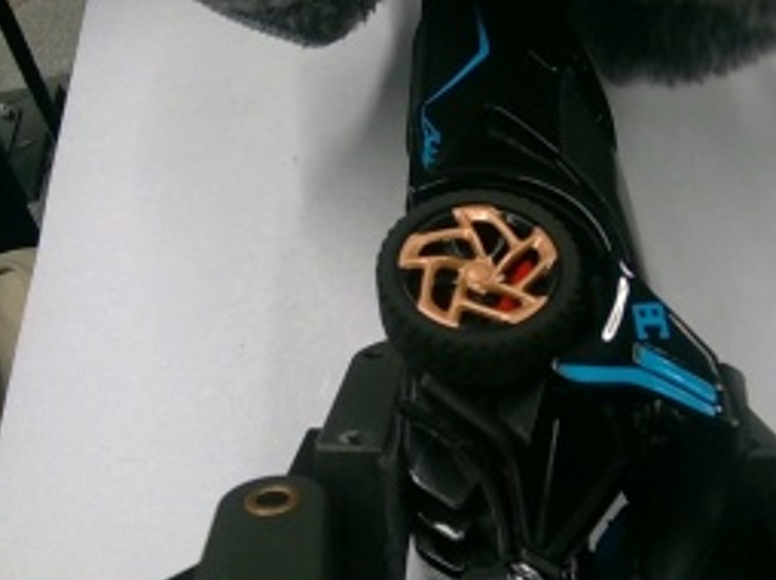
The z-distance from the camera to the bronze-spoked wheel is 76 millimeters.
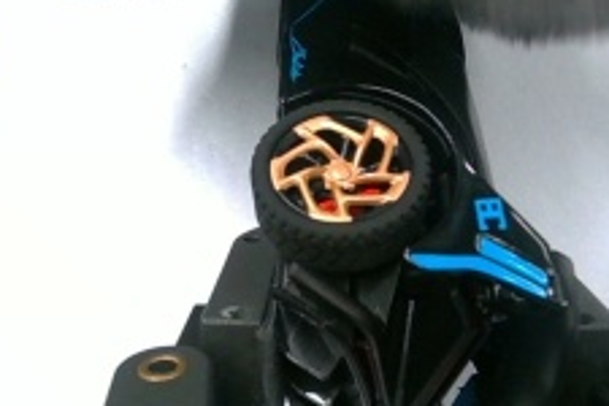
The z-distance from the camera to the bronze-spoked wheel is 82 millimeters.
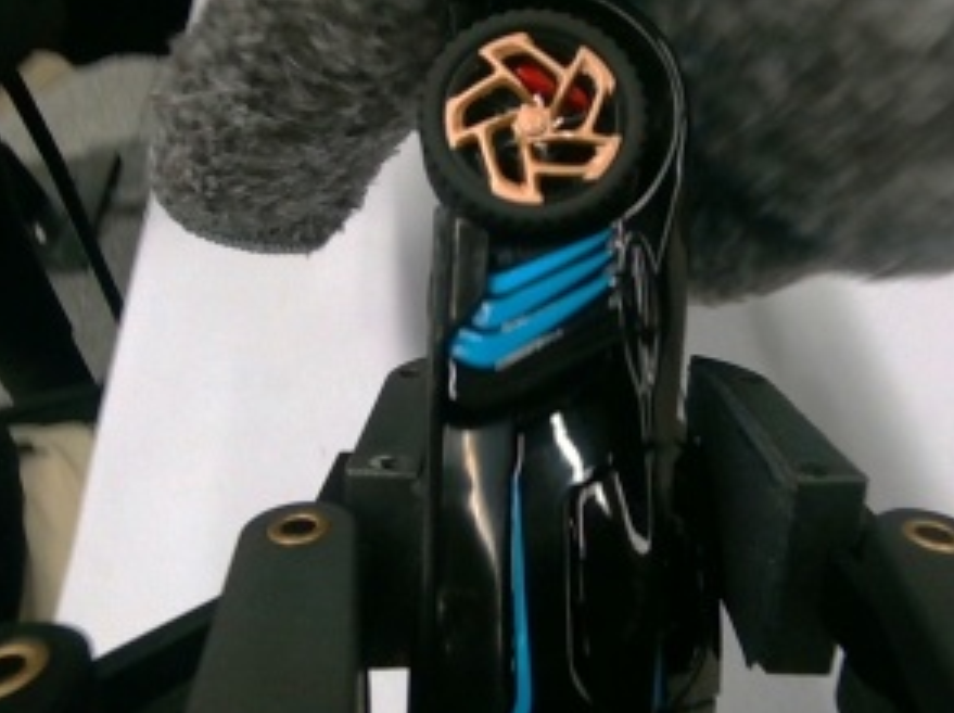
The z-distance from the camera to the bronze-spoked wheel is 74 millimeters.
